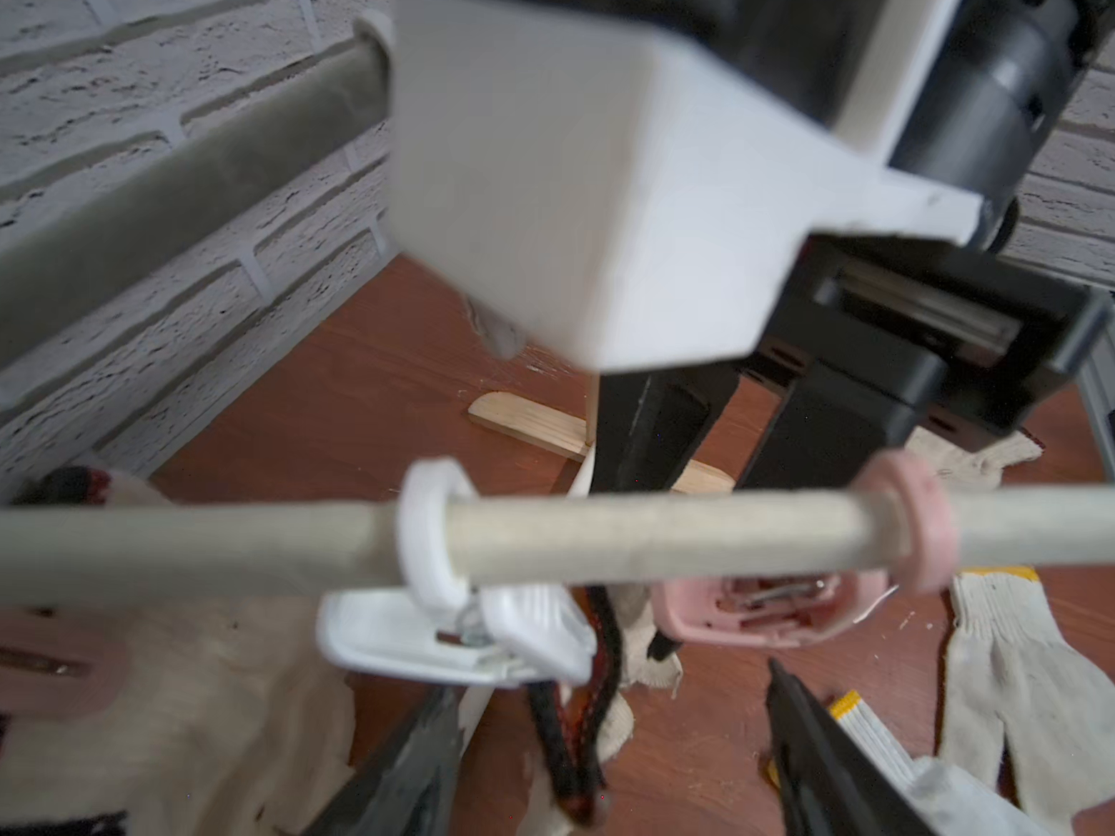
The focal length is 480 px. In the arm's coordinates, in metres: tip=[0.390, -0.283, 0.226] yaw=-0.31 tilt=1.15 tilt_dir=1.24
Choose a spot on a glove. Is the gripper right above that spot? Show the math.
Glove: pixel (1032, 697)
Spot straight below the gripper: (600, 784)
Gap right in the picture ≈ 0.264 m
Gap up in the picture ≈ 0.041 m
Picture right, in the arm's axes = (cos(yaw), sin(yaw)) = (cos(-0.31), sin(-0.31)) = (0.952, -0.305)
Picture up, in the arm's axes = (-sin(yaw), cos(yaw)) = (0.305, 0.952)
Move = gap right × picture right + gap up × picture up = 0.264 × (0.952, -0.305) + 0.041 × (0.305, 0.952) = (0.264, -0.041) m
New position = tip + move = (0.390, -0.283) + (0.264, -0.041) = (0.654, -0.324) m
Distance to move = √(0.264² + (-0.041)²) = 0.267 m
Lined up (within 0.02 m)? 0.267 ≥ 0.02, so no
